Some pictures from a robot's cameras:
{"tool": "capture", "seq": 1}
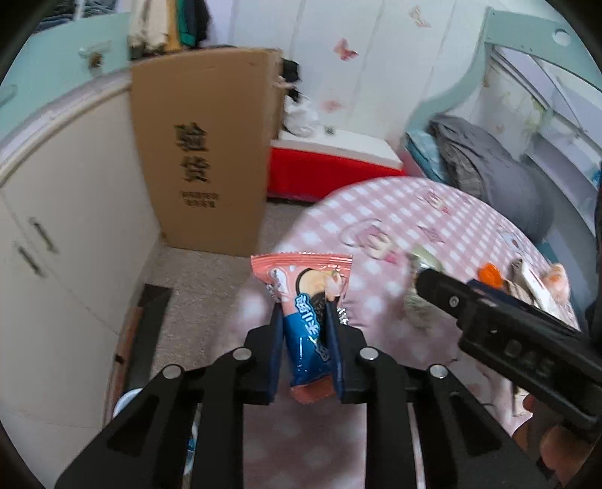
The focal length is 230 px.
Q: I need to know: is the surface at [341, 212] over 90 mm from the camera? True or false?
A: True
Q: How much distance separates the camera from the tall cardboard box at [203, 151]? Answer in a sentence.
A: The range from the camera to the tall cardboard box at [203, 151] is 627 mm.
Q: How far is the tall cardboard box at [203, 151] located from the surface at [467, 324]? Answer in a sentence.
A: Going straight from the tall cardboard box at [203, 151] to the surface at [467, 324] covers 751 mm.
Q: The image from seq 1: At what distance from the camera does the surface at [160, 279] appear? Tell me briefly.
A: The surface at [160, 279] sits 862 mm from the camera.
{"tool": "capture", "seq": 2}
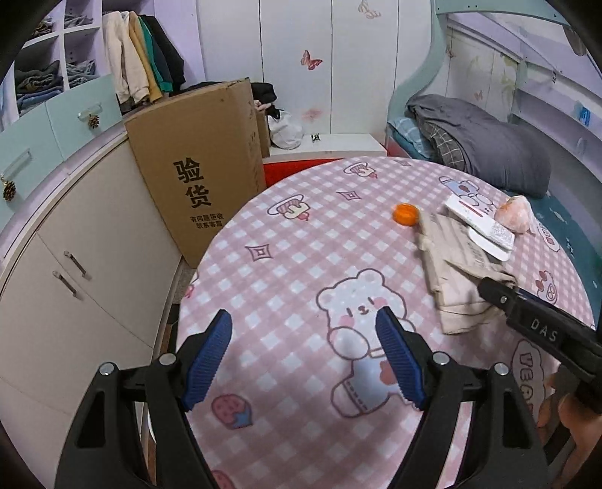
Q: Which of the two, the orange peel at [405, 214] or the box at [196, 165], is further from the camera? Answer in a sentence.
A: Of the orange peel at [405, 214] and the box at [196, 165], the camera is farther from the box.
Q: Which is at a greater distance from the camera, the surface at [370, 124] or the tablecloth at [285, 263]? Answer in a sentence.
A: Of the surface at [370, 124] and the tablecloth at [285, 263], the one farther from the camera is the surface at [370, 124].
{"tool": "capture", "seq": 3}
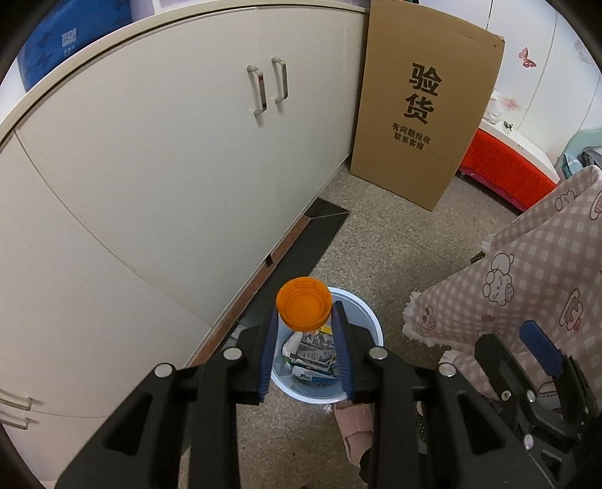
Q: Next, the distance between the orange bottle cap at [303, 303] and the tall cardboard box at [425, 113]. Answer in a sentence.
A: The estimated distance from the tall cardboard box at [425, 113] to the orange bottle cap at [303, 303] is 808 mm.
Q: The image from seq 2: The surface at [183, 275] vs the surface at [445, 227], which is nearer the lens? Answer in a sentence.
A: Between the surface at [183, 275] and the surface at [445, 227], the one closer to the camera is the surface at [445, 227].
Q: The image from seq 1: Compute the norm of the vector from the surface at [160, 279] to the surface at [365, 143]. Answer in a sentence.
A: The distance of the surface at [160, 279] from the surface at [365, 143] is about 1217 mm.
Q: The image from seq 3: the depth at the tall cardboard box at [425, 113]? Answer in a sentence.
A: The distance between the lens and the tall cardboard box at [425, 113] is 603 mm.
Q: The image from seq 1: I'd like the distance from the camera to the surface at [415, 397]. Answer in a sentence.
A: Seen from the camera, the surface at [415, 397] lies at a depth of 60 mm.
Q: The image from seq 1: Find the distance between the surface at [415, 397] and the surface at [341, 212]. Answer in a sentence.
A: The surface at [415, 397] and the surface at [341, 212] sit about 172 mm from each other.
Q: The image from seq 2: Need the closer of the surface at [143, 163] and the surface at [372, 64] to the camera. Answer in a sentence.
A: Looking at the surface at [143, 163] and the surface at [372, 64], what sits nearer the lens is the surface at [143, 163].
